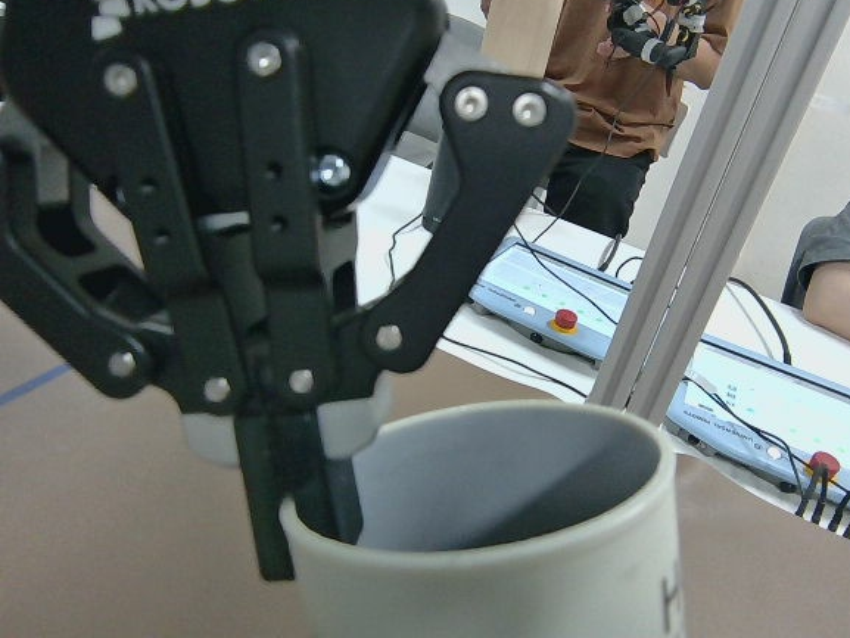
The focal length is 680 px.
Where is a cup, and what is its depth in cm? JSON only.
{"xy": [501, 550], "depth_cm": 10.5}
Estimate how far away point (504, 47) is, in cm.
114.5
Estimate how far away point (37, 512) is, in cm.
41.7
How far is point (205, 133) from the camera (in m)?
0.127
